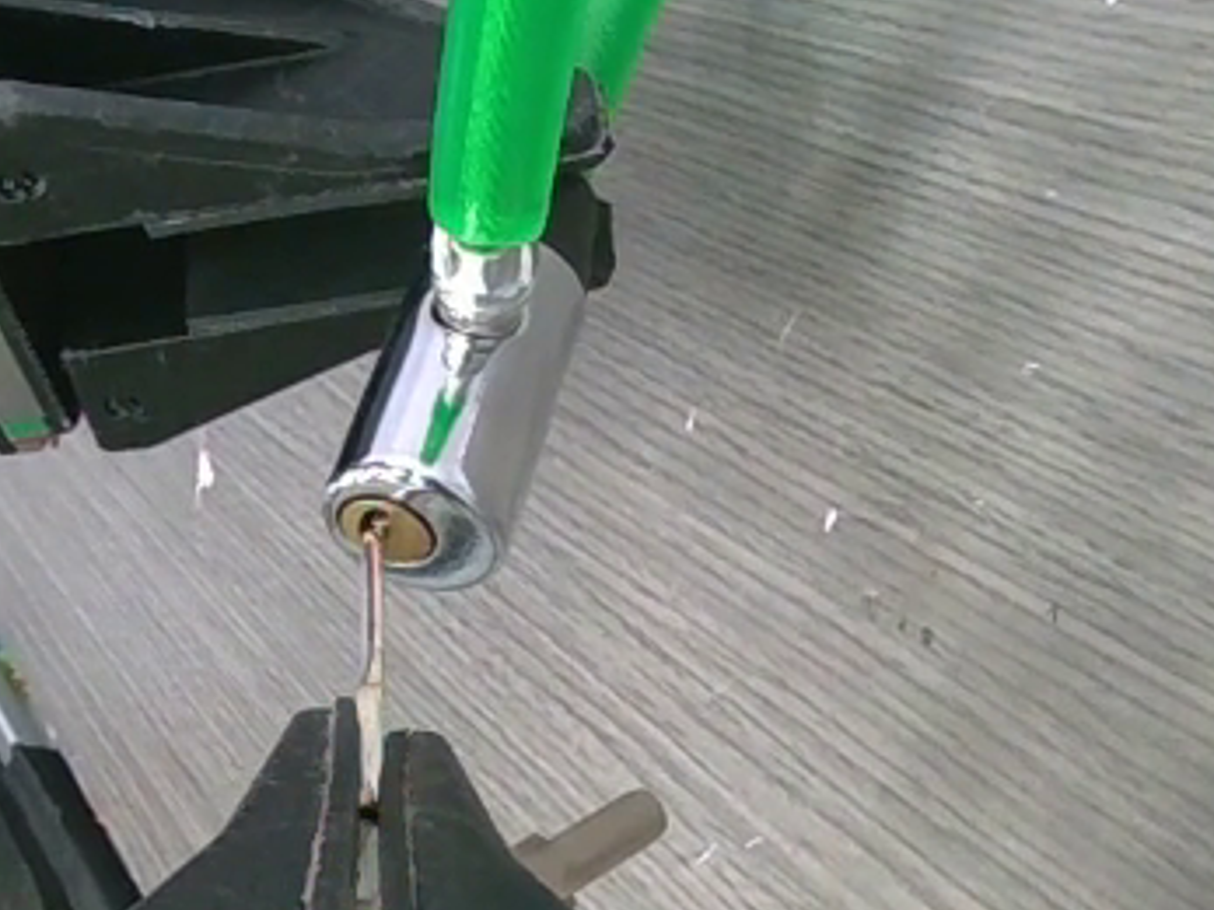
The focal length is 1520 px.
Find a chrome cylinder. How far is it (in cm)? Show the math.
Position in the image: (460, 407)
Edge pixels: (375, 376), (544, 443)
Size in pixels = sqrt((544 - 375)^2 + (443 - 376)^2) = 182 px
Real size: about 2.0 cm
Distance from the camera = focal length * real size / size in pixels = 1520 * 2.0 / 182 = 16.7 cm
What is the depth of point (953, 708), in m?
0.204
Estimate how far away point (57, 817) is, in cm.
42.7
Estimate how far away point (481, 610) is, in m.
0.289
